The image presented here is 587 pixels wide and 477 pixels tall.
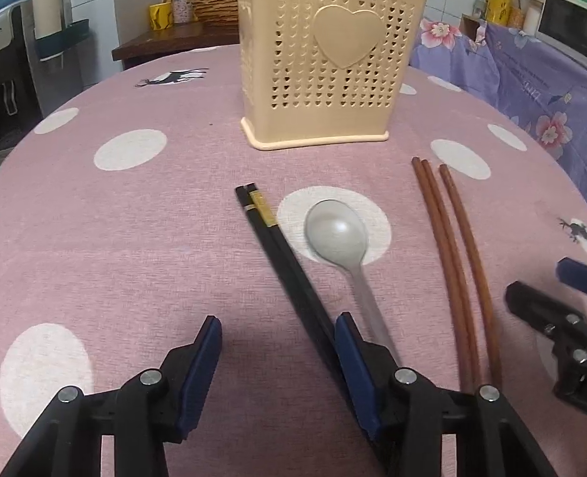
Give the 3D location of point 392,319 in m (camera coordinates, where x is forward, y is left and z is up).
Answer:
(0.139, -0.050, -0.040)

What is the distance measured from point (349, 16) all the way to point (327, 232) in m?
0.151

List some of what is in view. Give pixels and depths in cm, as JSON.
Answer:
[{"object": "cream utensil basket", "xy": [326, 63], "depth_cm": 18.5}, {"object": "black chopsticks", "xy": [283, 260], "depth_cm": 15.1}, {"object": "pink dotted table", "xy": [125, 236], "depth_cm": 15.9}, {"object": "brown chopsticks", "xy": [455, 250], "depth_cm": 16.8}, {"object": "grey spoon", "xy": [338, 234], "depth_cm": 15.8}]

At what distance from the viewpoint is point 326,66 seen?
0.614ft

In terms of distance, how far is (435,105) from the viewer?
359 millimetres

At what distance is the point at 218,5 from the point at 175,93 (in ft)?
1.761

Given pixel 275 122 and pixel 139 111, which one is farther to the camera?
pixel 139 111

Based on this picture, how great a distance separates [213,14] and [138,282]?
82.1 centimetres

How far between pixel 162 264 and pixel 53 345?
0.078 meters

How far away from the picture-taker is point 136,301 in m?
0.133

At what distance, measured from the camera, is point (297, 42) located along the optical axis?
0.166 m

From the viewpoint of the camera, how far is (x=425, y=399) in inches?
2.57

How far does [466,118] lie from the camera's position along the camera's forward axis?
0.350 meters

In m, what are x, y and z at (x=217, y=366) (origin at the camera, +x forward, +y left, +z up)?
(0.117, 0.033, -0.056)

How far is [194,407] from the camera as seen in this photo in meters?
0.074

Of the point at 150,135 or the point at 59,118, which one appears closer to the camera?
the point at 150,135

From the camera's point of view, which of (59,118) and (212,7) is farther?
(212,7)

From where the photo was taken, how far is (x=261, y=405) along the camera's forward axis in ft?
0.352
